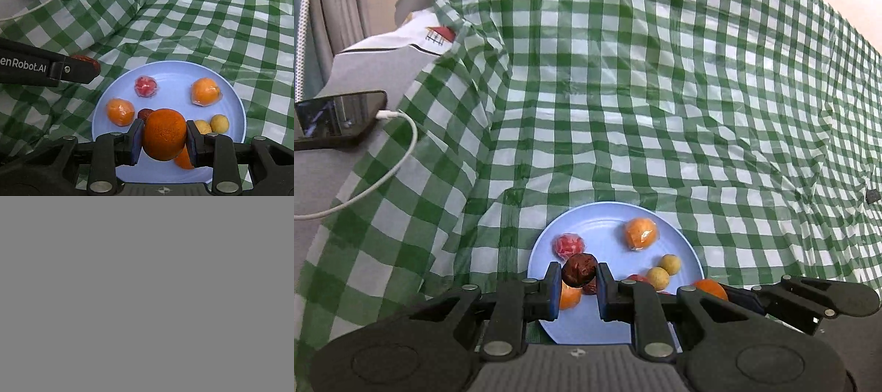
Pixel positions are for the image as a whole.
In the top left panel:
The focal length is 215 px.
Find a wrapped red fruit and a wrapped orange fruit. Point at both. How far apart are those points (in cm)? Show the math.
Wrapped red fruit: at (146, 85), depth ≈ 30.5 cm
Wrapped orange fruit: at (205, 94), depth ≈ 28.5 cm
Gap in the image plane ≈ 8.3 cm
Depth gap = 30.5 - 28.5 = 2.0 cm
Total distance = √(gap in the image plane² + depth gap²) = √(8.3² + 2.0²) = 8.5 cm
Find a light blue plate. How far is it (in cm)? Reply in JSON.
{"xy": [170, 71], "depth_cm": 33.5}
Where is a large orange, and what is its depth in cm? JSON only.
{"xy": [164, 134], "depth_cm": 11.9}
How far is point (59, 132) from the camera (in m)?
0.253
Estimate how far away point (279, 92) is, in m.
0.301
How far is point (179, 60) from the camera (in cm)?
36.5
